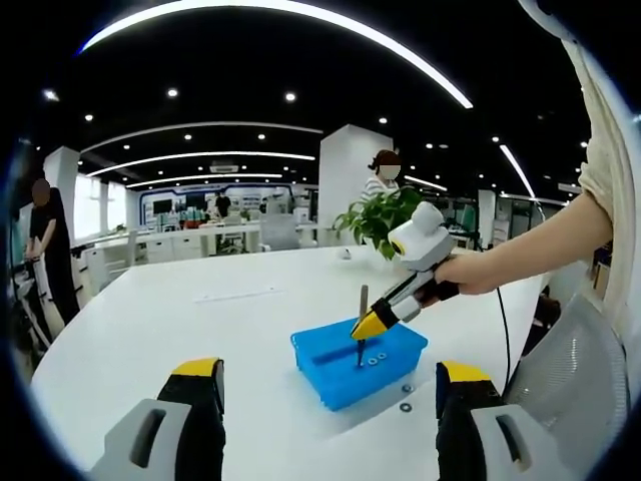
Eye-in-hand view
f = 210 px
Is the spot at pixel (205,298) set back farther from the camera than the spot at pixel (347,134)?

No

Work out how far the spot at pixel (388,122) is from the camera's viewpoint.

About 2.89 meters

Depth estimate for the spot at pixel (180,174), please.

About 4.23 meters

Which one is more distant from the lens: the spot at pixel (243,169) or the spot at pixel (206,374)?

The spot at pixel (243,169)

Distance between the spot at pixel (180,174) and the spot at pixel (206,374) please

About 6.24 meters

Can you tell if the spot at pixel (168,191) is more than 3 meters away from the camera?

Yes

